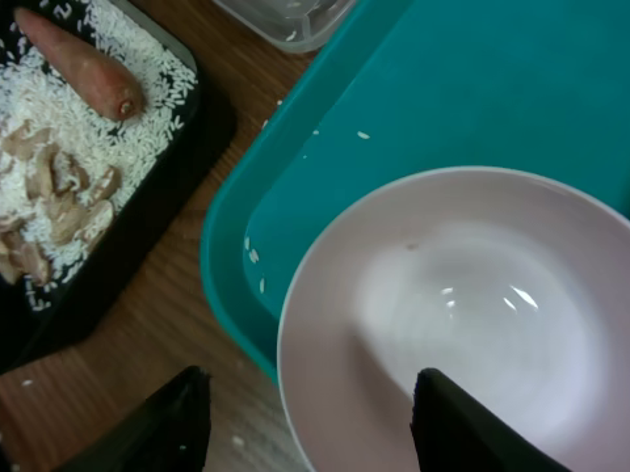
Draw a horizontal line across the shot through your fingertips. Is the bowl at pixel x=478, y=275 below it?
Nope.
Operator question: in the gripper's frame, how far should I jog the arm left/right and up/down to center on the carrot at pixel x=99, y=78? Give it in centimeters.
The gripper should go 11 centimeters left and 5 centimeters up.
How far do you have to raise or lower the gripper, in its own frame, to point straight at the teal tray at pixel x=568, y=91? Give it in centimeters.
Go 5 centimeters up.
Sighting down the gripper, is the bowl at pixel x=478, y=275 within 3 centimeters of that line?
nope
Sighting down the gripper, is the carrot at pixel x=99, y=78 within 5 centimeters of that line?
nope
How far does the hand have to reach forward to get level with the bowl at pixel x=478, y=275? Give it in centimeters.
About 7 centimeters.
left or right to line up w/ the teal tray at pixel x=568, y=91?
Going by the photo, right.
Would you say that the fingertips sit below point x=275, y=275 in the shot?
Yep.
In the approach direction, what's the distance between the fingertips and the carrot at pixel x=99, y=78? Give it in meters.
0.15 meters from the fingertips.
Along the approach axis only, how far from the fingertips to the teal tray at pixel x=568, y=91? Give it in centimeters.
Roughly 10 centimeters.
